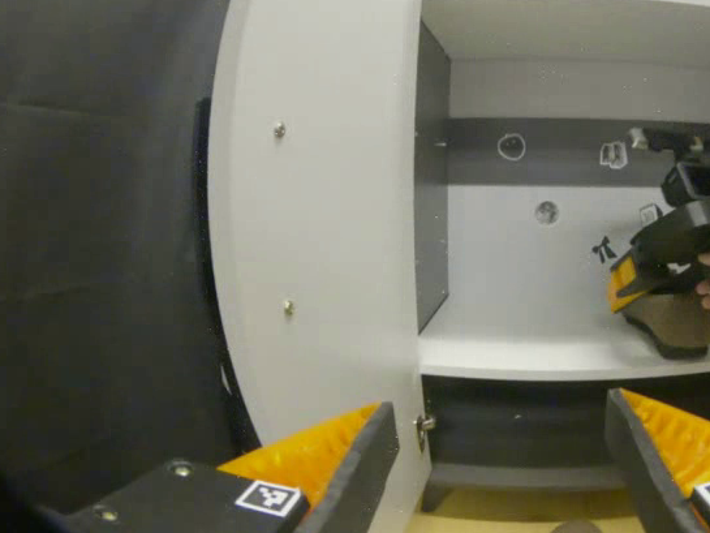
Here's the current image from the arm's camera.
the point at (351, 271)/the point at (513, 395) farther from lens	the point at (513, 395)
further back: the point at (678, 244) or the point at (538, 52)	the point at (538, 52)
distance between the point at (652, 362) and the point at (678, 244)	7.7 inches
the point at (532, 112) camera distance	21.4 inches
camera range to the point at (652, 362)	14.4 inches
